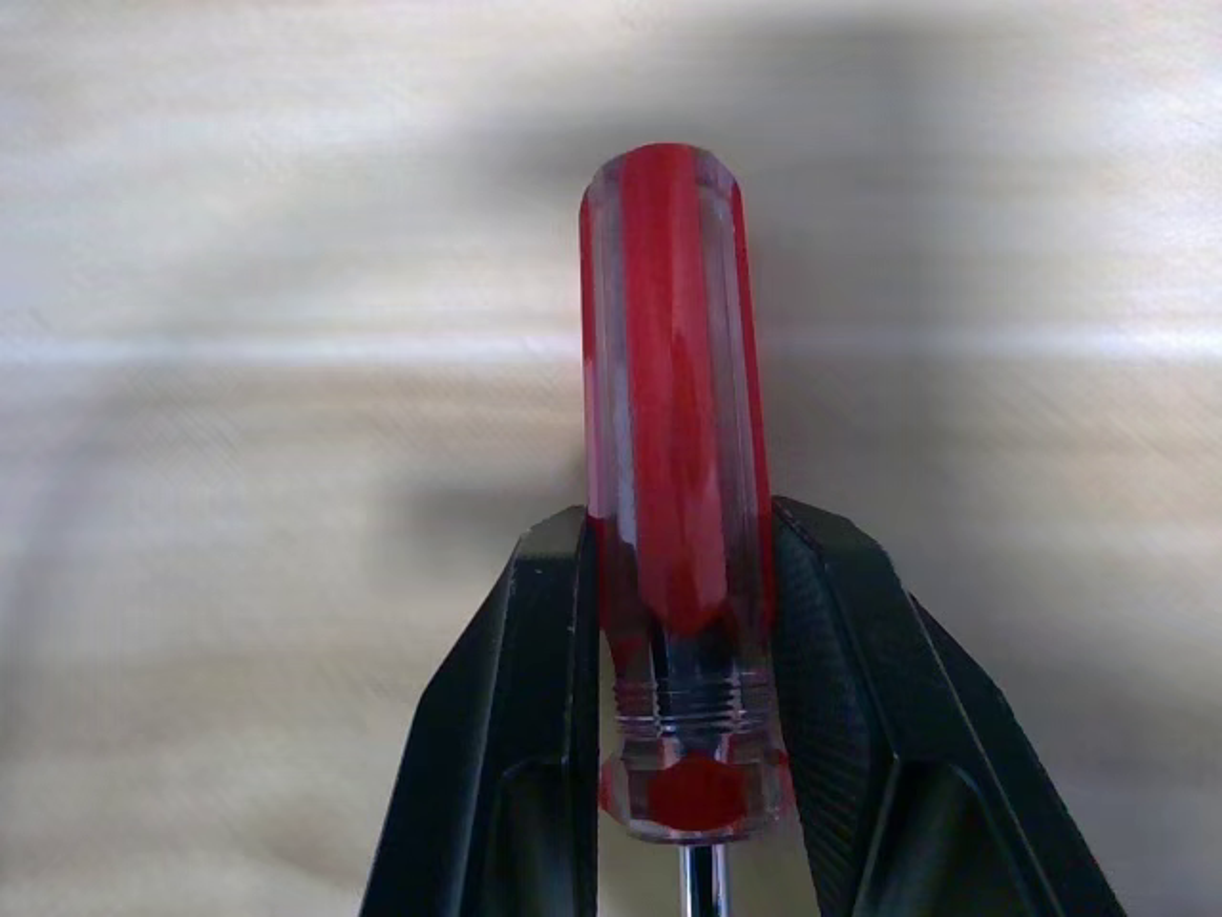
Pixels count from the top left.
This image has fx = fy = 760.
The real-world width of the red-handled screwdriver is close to 2.2 centimetres.
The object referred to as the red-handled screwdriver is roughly 8.3 centimetres long.
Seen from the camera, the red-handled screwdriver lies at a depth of 8.6 centimetres.
